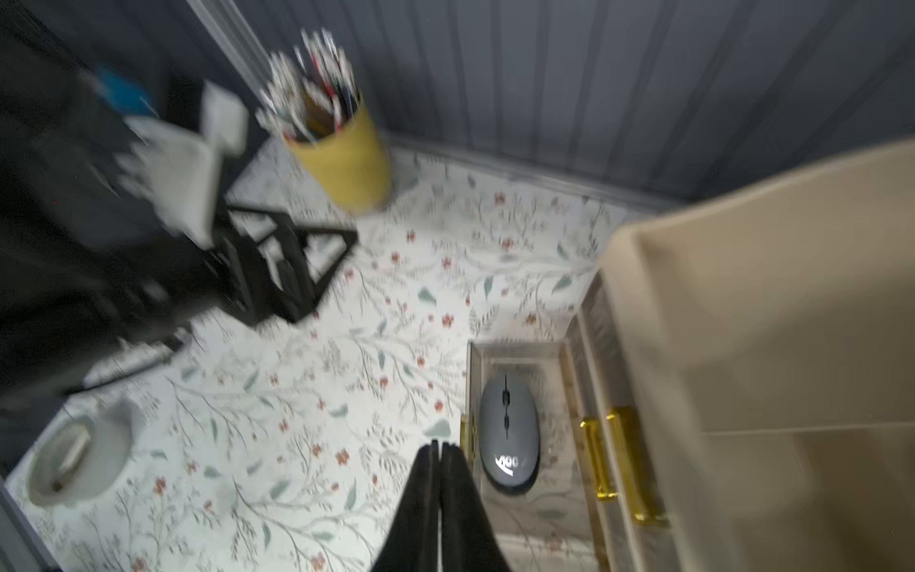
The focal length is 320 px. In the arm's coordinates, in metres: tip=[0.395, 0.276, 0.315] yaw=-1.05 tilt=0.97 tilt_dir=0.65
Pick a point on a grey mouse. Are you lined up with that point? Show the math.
Grey mouse: at (510, 427)
Going straight down, the gripper lands at: (445, 463)
Offset right in the picture: about 0.019 m
Offset up in the picture: about 0.033 m
Picture right, in the arm's axes = (cos(yaw), sin(yaw)) = (cos(-1.05), sin(-1.05)) = (0.498, -0.867)
Picture up, in the arm's axes = (-sin(yaw), cos(yaw)) = (0.867, 0.498)
Move = offset right * picture right + offset up * picture up = 0.019 * (0.498, -0.867) + 0.033 * (0.867, 0.498) = (0.038, 0.000) m
New position = tip + move = (0.395, 0.276) + (0.038, 0.000) = (0.433, 0.276) m
Distance to move = sqrt(0.038^2 + 0.000^2) = 0.038 m
Lined up (within 0.02 m)? 0.038 >= 0.02, so no
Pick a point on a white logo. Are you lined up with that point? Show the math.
White logo: at (506, 461)
Going straight down, the gripper lands at: (445, 463)
Offset right in the picture: about 0.013 m
Offset up in the picture: about 0.004 m
Picture right, in the arm's axes = (cos(yaw), sin(yaw)) = (cos(-1.05), sin(-1.05)) = (0.498, -0.867)
Picture up, in the arm's axes = (-sin(yaw), cos(yaw)) = (0.867, 0.498)
Move = offset right * picture right + offset up * picture up = 0.013 * (0.498, -0.867) + 0.004 * (0.867, 0.498) = (0.010, -0.009) m
New position = tip + move = (0.395, 0.276) + (0.010, -0.009) = (0.405, 0.267) m
Distance to move = sqrt(0.010^2 + (-0.009)^2) = 0.013 m
Lined up (within 0.02 m)? 0.013 < 0.02, so yes
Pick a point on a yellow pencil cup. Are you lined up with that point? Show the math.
Yellow pencil cup: at (348, 163)
Going straight down, the gripper lands at: (445, 463)
Offset right in the picture: about -0.159 m
Offset up in the picture: about 0.317 m
Picture right, in the arm's axes = (cos(yaw), sin(yaw)) = (cos(-1.05), sin(-1.05)) = (0.498, -0.867)
Picture up, in the arm's axes = (-sin(yaw), cos(yaw)) = (0.867, 0.498)
Move = offset right * picture right + offset up * picture up = -0.159 * (0.498, -0.867) + 0.317 * (0.867, 0.498) = (0.196, 0.296) m
New position = tip + move = (0.395, 0.276) + (0.196, 0.296) = (0.591, 0.572) m
Distance to move = sqrt(0.196^2 + 0.296^2) = 0.355 m
Lined up (within 0.02 m)? 0.355 >= 0.02, so no
